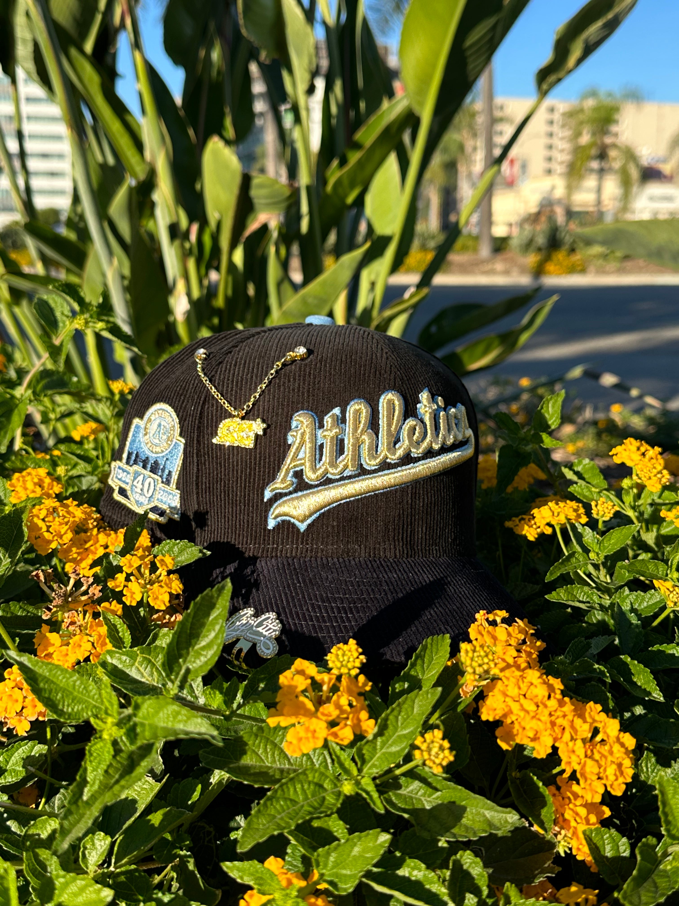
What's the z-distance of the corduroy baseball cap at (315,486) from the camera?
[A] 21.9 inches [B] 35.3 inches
A
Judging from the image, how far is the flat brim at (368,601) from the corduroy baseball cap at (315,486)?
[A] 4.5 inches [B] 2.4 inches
B
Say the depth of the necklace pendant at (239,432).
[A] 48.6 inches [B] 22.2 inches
B
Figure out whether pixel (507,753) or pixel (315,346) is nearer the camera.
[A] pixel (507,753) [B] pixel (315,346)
A
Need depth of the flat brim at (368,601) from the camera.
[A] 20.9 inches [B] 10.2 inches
A
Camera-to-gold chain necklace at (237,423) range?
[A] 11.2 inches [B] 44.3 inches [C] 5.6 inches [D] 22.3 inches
D
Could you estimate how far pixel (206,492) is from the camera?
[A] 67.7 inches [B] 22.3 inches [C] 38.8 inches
B
